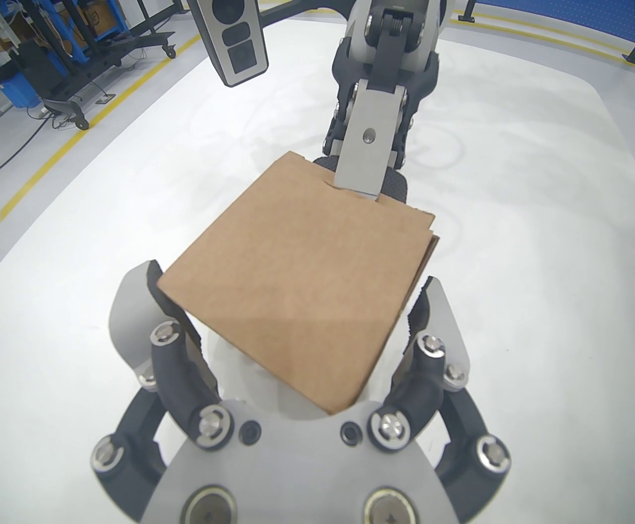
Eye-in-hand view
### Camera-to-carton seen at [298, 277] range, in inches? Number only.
3.5

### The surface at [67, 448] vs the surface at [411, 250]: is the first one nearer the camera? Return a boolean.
false

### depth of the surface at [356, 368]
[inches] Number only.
3.1

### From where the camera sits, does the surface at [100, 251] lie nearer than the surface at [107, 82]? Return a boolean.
true

